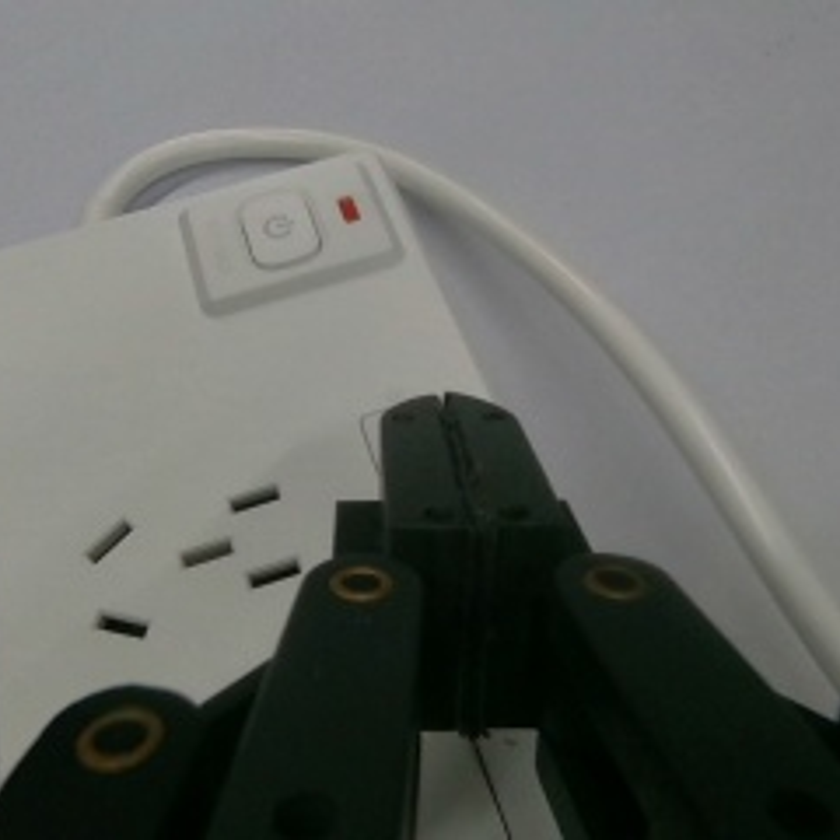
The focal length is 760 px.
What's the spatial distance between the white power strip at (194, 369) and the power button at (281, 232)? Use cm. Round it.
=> 3 centimeters
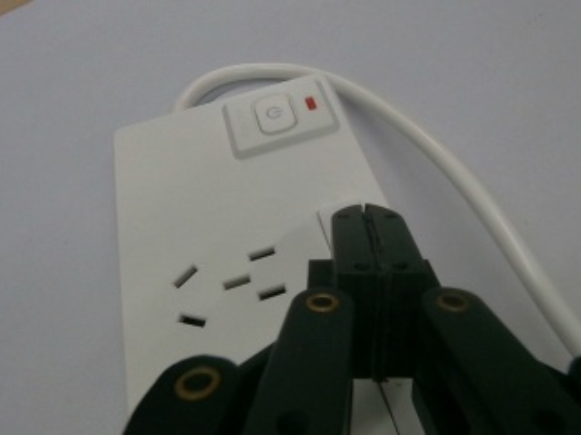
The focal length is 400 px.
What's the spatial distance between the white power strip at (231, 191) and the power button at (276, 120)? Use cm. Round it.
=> 3 centimeters
